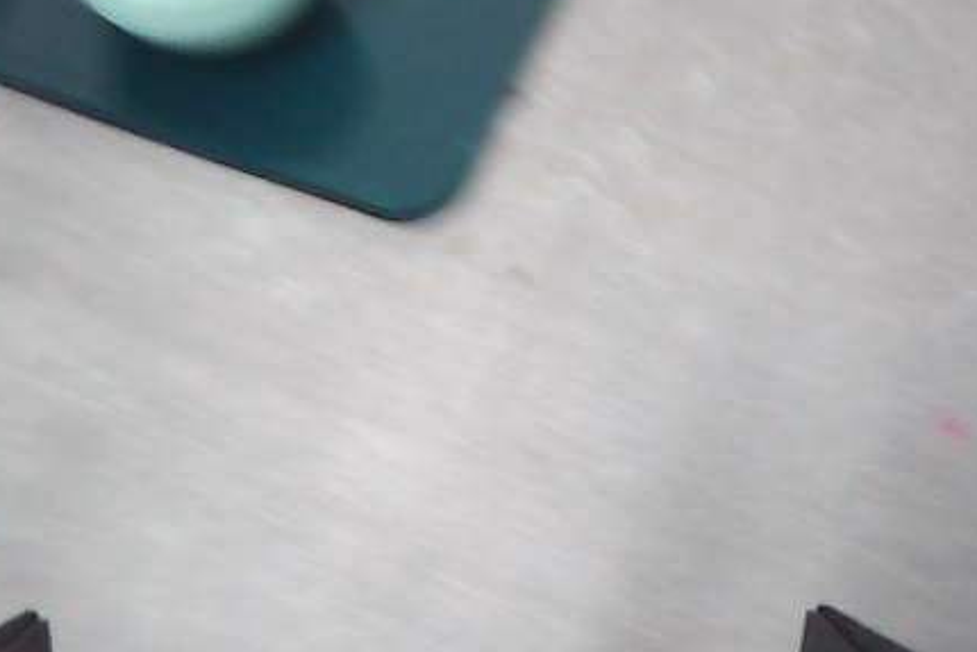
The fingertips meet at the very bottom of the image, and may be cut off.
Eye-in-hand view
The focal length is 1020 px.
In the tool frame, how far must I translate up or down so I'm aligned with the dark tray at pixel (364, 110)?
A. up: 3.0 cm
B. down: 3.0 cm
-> A
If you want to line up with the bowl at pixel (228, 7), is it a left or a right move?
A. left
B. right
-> A
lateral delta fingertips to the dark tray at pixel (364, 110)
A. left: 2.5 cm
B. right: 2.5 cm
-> A
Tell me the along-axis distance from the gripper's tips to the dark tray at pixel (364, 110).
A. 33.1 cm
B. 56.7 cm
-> A
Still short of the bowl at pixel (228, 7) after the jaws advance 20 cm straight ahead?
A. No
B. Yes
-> B
